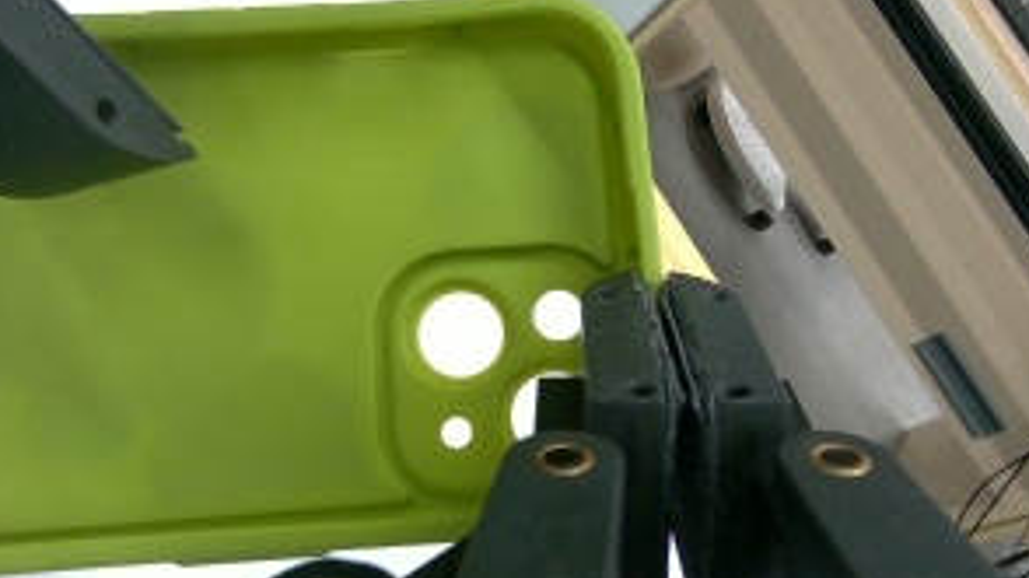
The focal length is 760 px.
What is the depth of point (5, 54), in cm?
7.3
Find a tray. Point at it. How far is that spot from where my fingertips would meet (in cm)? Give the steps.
Where the fingertips would meet: at (646, 334), depth ~ 11.2 cm
Tray: at (148, 387), depth ~ 9.2 cm
Forward = object depth - fingertip depth = 9.2 - 11.2 = -2.0 cm
Right of the fingertips ~ -6.2 cm
Down from the fingertips ~ 0.5 cm
Total distance = sqrt(forward**2 + right**2 + down**2) = sqrt((-2.0)**2 + (-6.2)**2 + 0.5**2) = 6.5 cm
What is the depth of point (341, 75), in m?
0.096
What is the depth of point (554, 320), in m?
0.098
